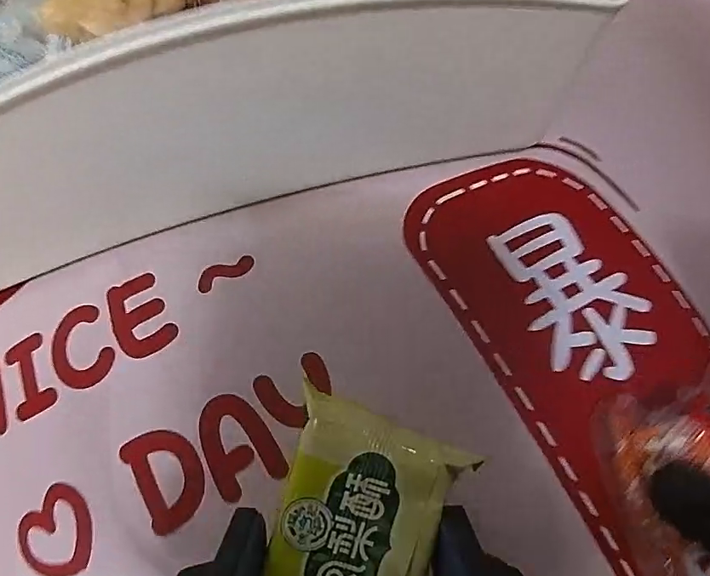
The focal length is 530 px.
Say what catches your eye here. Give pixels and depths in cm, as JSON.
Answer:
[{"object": "green flat snack packet", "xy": [357, 556], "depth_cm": 10.1}]

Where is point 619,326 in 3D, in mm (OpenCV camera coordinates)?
(97, 11, 176)

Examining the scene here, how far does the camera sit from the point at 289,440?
0.151 m

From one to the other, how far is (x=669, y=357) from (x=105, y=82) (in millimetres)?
204

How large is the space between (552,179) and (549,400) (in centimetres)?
10.0

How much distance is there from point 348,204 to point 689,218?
0.517 feet

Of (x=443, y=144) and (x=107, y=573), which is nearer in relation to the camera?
(x=107, y=573)

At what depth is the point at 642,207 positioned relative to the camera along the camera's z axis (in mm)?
208

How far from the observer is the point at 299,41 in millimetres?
132

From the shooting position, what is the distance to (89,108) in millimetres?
124

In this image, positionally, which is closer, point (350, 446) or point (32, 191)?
point (350, 446)

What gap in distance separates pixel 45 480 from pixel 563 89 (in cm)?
23.2

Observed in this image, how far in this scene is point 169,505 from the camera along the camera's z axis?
138mm

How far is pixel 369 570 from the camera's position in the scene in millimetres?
100

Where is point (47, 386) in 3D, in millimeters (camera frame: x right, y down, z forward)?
(-106, 30, 156)

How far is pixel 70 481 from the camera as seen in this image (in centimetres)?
14.0

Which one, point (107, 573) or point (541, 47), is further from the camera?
point (541, 47)

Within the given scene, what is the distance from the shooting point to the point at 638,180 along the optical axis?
217 mm
